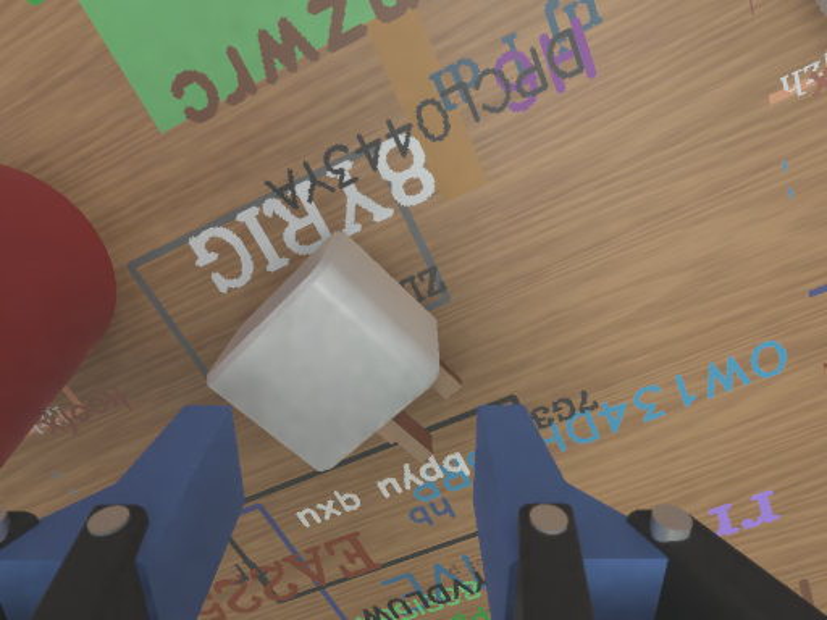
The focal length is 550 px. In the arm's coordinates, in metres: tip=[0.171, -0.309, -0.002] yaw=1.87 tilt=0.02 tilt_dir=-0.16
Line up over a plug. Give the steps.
Plug: at (335, 359)
Where the gripper would land: (368, 383)
Offset right in the image ≈ -0.006 m
Offset up in the image ≈ 0.006 m
Image right, in the arm's axes = (cos(yaw), sin(yaw)) = (cos(1.87), sin(1.87)) = (-0.295, 0.956)
Image up, in the arm's axes = (-sin(yaw), cos(yaw)) = (-0.956, -0.295)
Move = offset right × image right + offset up × image up = -0.006 × (-0.295, 0.956) + 0.006 × (-0.956, -0.295) = (-0.004, -0.008) m
Goal = tip + move = (0.171, -0.309) + (-0.004, -0.008) = (0.167, -0.317) m
Distance to move = √((-0.004)² + (-0.008)²) = 0.009 m
Lined up to begin with (within 0.02 m)? 0.009 < 0.02, so yes
